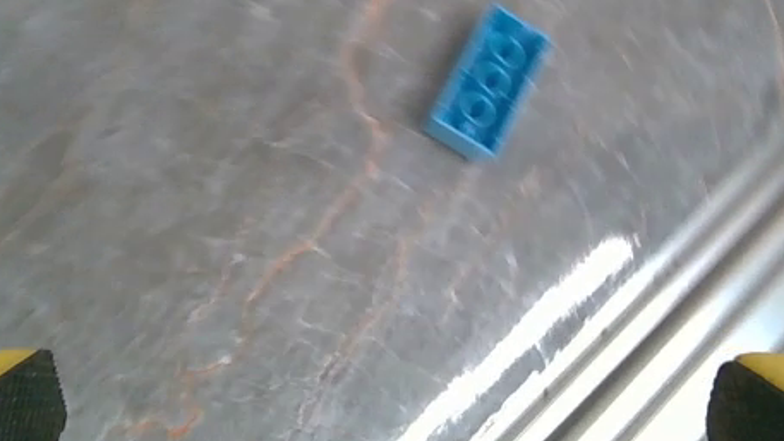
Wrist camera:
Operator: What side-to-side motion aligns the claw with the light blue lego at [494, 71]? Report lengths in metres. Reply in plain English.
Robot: The lateral shift required before the jaws line up with the light blue lego at [494, 71] is 0.05 m to the right.
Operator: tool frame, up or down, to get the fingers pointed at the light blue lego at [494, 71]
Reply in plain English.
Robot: To aim directly at the light blue lego at [494, 71], the end effector must shift, in its own frame, down.
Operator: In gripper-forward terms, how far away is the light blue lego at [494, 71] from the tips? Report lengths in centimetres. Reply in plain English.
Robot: Projected onto the approach axis, the distance from the fingertips to the light blue lego at [494, 71] comes to 21 cm.
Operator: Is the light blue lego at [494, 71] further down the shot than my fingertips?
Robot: No.
